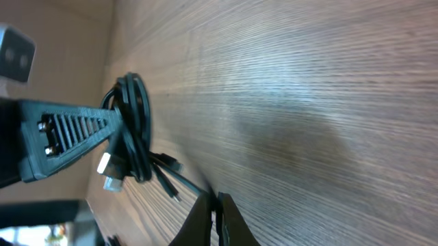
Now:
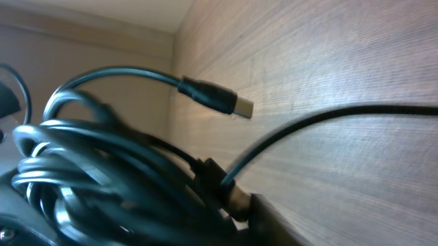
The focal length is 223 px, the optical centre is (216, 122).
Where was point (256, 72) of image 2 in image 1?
[193, 47]
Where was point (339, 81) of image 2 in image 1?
[267, 65]
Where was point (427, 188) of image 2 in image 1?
[324, 173]
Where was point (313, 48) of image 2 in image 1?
[249, 27]
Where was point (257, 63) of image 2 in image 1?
[195, 37]
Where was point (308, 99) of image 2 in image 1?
[238, 80]
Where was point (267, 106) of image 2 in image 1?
[200, 84]
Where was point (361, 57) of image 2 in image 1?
[289, 42]
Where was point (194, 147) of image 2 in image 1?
hidden
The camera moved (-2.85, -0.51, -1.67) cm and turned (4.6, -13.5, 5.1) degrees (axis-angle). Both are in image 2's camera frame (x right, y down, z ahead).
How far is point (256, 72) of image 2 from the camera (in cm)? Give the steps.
In image 1: (193, 47)
Lens distortion: small
With the camera's turn undone = (193, 47) rotated by (-4.6, 13.5, -5.1) degrees = (240, 66)
Shift in x = 240 - 256 = -16 px
Pixels from centre = 240 - 216 = 24 px
Depth = (focal length · move right - pixels from centre · move ahead) / shift = (223 · (-2.85) - 24 · (-1.67)) / (-16) = (-635.55 - (-40.08)) / (-16) = -595.47 / (-16) = 37.2 cm
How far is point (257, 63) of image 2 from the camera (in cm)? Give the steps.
In image 1: (195, 37)
Lens distortion: small
With the camera's turn undone = (195, 37) rotated by (-4.6, 13.5, -5.1) degrees = (241, 57)
Shift in x = 241 - 257 = -16 px
Pixels from centre = 241 - 216 = 25 px
Depth = (focal length · move right - pixels from centre · move ahead) / shift = (223 · (-2.85) - 25 · (-1.67)) / (-16) = (-635.55 - (-41.75)) / (-16) = -593.8 / (-16) = 37.1 cm
